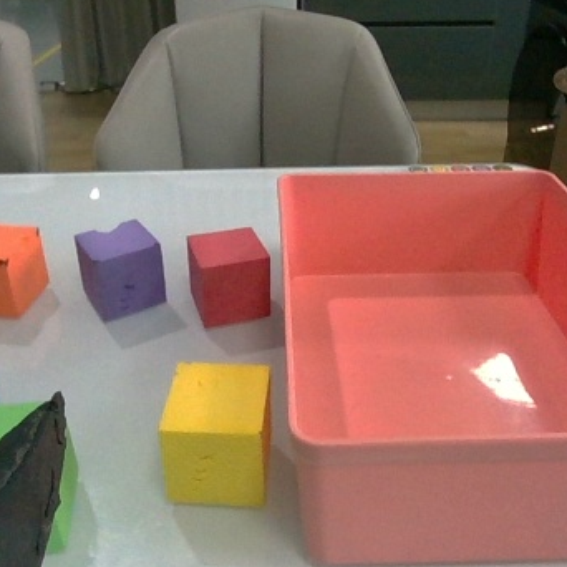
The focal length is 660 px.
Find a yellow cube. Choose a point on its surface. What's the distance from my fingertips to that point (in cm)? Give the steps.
Where the fingertips would meet: at (310, 409), depth ≈ 10.0 cm
Yellow cube: at (216, 433), depth ≈ 37.3 cm
Ahead = object depth - fingertip depth = 37.3 - 10.0 = 27.3 cm
Right of the fingertips ≈ -3.2 cm
Down from the fingertips ≈ 7.5 cm
Straight-line distance = sqrt(ahead^2 + right^2 + down^2) = sqrt(27.3^2 + (-3.2)^2 + 7.5^2) = 28.5 cm
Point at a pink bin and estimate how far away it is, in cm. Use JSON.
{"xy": [456, 493], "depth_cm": 32.9}
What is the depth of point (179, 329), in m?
0.57
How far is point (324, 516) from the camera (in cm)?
33.9
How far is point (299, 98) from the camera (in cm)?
103.3
